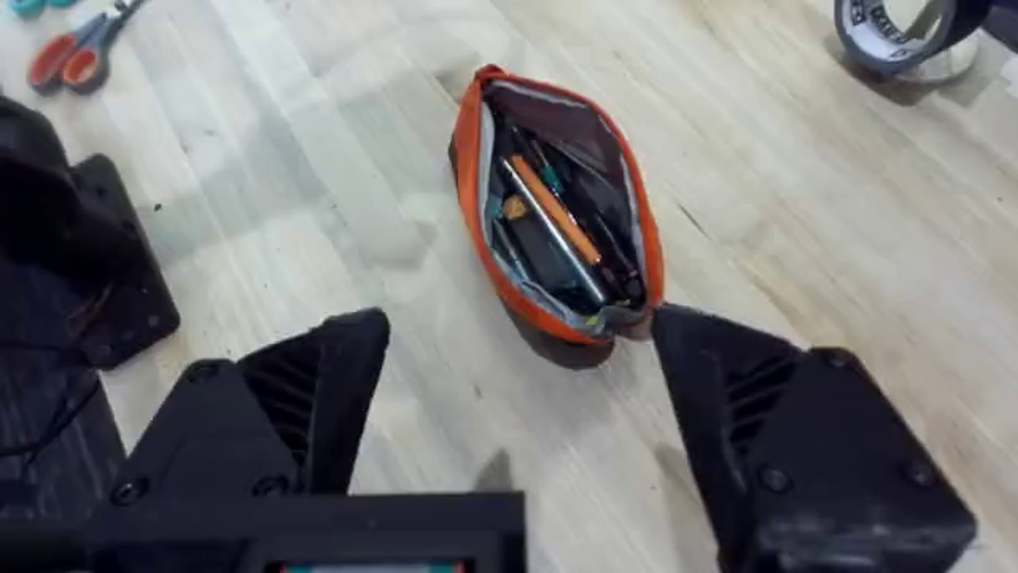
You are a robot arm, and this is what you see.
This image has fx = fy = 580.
Taking its longest dimension, the bag measures about 19.2 cm.
The direct distance between the tape roll at (888, 50) and the bag at (535, 129) works out to 29.6 cm.
Edge to edge, the bag spans 11.2 cm.
